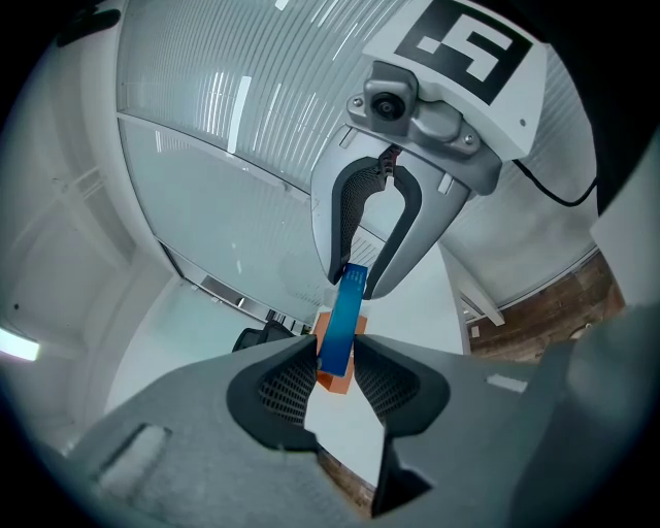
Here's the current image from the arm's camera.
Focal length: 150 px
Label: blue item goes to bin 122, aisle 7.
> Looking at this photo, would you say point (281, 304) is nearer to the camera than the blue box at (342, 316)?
nope
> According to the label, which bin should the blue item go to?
Bin 122
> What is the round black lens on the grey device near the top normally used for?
Capturing images or video
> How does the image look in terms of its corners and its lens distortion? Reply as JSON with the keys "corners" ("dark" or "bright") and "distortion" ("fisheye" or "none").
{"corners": "dark", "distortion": "fisheye"}
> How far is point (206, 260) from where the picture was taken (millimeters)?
958mm
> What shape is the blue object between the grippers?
It is a long, narrow rectangle.
